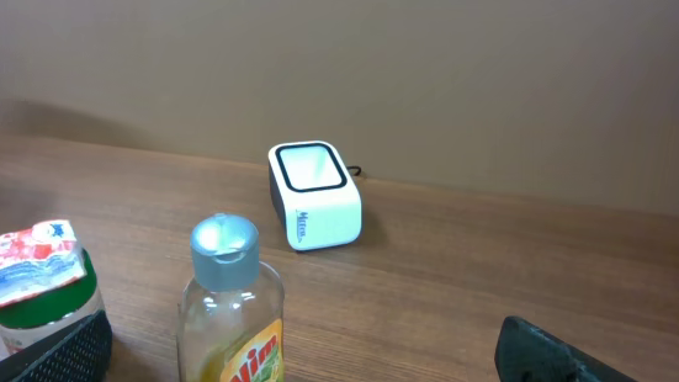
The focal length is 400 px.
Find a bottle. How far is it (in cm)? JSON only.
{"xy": [229, 325], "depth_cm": 18.5}
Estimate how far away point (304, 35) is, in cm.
57.0
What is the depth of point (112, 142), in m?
0.759
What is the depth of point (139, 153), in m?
0.728
